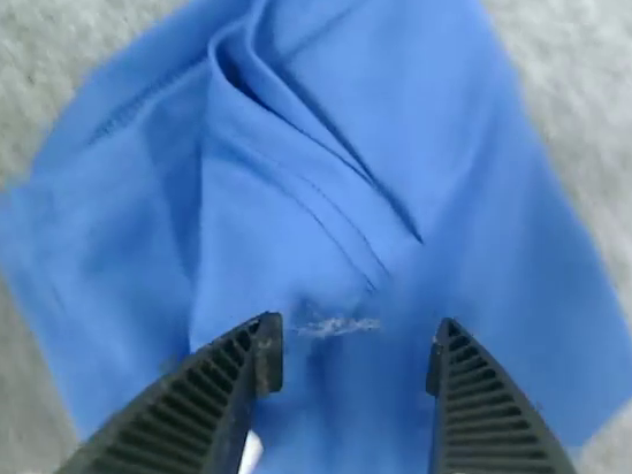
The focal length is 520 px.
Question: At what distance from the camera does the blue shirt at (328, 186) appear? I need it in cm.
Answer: 15.3

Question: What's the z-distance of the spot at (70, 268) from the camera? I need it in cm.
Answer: 15.2

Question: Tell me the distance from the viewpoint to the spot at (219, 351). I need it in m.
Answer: 0.114

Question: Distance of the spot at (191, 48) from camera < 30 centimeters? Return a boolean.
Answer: True

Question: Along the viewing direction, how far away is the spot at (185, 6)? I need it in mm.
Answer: 156

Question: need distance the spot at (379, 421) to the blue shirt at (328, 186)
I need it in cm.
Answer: 7.4

